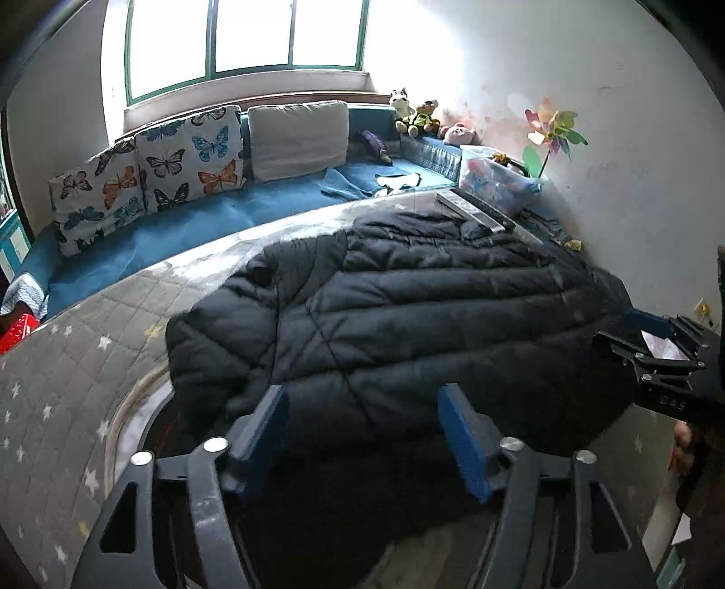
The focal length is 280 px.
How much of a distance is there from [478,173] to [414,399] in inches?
71.33

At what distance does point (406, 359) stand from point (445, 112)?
2.428 m

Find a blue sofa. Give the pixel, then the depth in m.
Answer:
(181, 227), 1.231 m

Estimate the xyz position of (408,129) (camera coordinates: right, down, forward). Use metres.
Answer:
(0.377, -1.534, 1.948)

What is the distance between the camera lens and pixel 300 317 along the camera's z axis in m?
0.196

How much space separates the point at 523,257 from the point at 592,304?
0.108 meters

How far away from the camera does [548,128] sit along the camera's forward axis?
97.4cm

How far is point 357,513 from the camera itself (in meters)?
0.127

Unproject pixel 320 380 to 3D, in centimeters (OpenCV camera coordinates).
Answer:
(-2.5, 3.8, 16.3)

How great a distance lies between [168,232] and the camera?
1205 mm

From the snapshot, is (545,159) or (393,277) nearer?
(393,277)

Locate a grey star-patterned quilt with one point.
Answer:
(68, 385)

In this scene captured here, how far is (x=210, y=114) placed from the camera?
1247mm

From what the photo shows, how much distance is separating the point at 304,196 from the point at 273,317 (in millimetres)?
1463

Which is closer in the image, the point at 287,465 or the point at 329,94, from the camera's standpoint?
the point at 287,465

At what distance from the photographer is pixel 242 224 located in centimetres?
126.4

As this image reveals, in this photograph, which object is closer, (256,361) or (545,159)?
(256,361)

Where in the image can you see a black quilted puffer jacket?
(408, 308)

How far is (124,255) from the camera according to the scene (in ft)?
3.524

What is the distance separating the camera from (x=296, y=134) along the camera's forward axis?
1.609 meters
